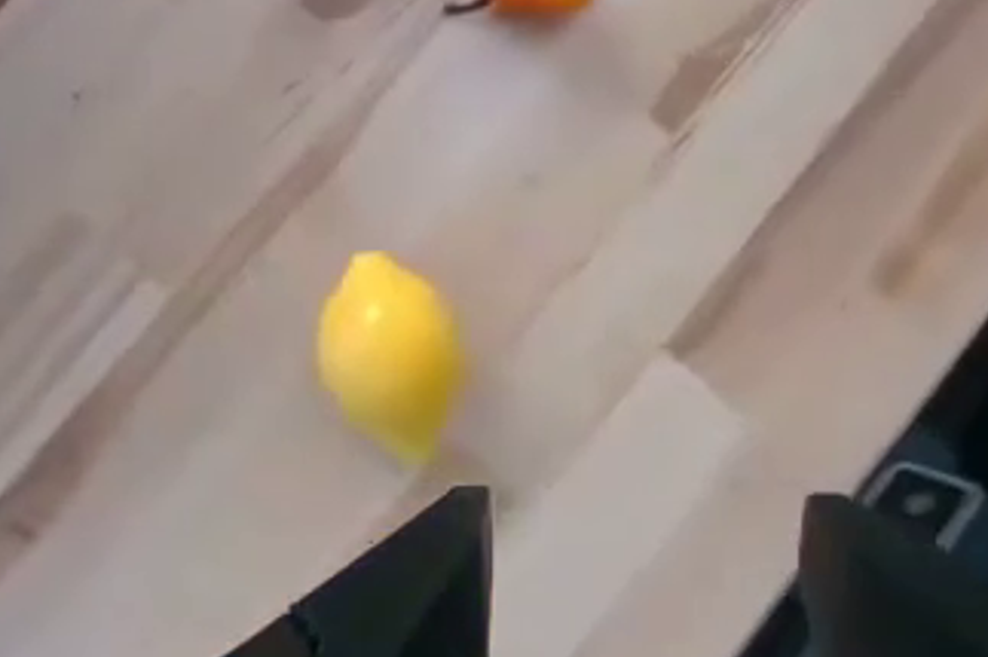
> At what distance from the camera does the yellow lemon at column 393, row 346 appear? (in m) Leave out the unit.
0.279
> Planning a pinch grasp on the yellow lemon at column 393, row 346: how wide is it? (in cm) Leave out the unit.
4.6
